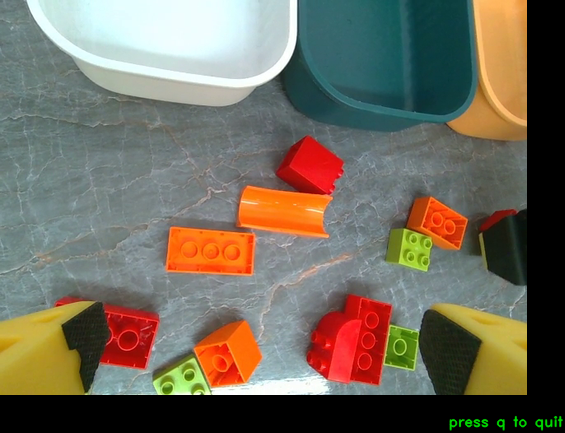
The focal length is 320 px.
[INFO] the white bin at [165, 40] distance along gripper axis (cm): 21.8
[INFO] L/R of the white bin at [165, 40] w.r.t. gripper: left
